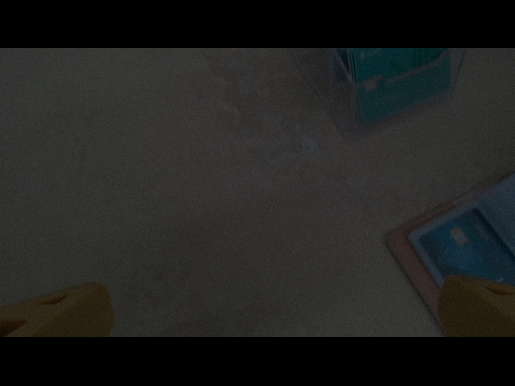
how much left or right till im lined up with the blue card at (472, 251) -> Lining my fingers up with the blue card at (472, 251) takes a sideways move of 13.2 centimetres to the right.
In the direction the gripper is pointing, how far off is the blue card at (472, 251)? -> The along-axis distance from the fingertips to the blue card at (472, 251) works out to 10.2 centimetres.
